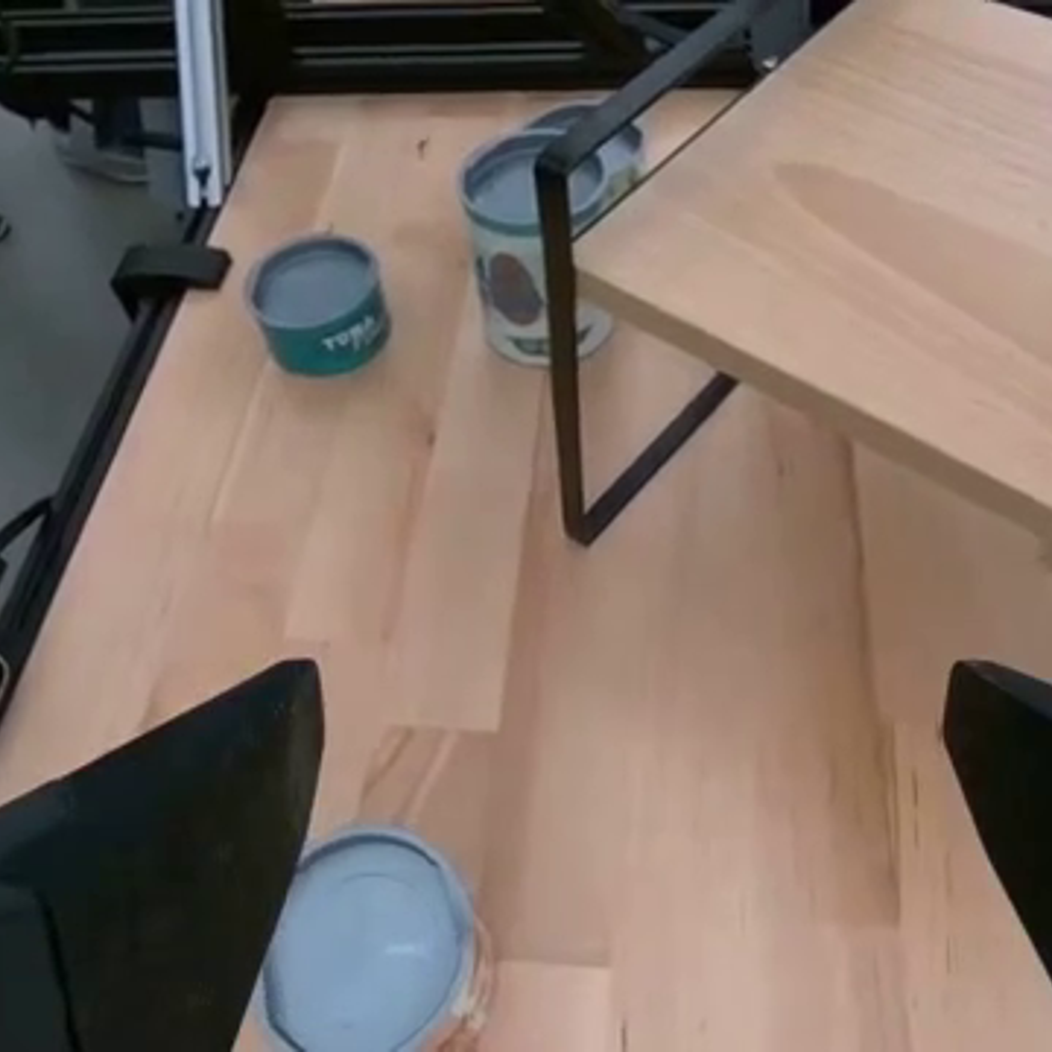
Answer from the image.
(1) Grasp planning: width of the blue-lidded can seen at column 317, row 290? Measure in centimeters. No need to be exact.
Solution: Maybe 6 cm.
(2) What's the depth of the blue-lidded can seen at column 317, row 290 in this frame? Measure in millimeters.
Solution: It's 445 mm away.
